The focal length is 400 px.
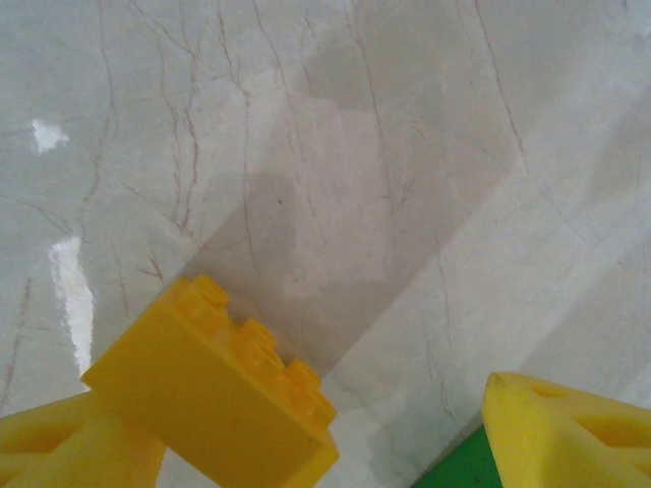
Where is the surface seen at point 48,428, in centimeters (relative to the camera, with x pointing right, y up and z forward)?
(-4.8, -3.3, 7.0)

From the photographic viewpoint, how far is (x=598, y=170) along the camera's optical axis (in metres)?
0.124

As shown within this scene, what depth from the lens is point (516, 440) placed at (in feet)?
0.260

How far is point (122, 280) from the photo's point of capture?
3.88 inches

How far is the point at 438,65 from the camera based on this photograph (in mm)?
111

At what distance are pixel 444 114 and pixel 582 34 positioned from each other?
2.04 inches

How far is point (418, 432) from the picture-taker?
11.8 centimetres

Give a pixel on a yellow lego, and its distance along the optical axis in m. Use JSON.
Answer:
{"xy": [214, 397], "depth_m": 0.076}

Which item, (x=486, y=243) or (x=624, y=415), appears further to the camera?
(x=486, y=243)

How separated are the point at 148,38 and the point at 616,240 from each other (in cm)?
14.9

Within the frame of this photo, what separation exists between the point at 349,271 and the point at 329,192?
2.2 cm

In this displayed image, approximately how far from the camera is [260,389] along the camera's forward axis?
0.078 m

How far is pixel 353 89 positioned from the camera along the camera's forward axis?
10.6cm

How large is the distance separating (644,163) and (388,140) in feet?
0.286

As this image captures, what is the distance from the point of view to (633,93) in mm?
124

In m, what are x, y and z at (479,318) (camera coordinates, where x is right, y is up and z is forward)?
(0.048, -0.022, 0.119)

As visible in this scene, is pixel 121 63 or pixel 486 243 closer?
pixel 121 63

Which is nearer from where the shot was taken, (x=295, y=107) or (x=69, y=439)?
(x=69, y=439)
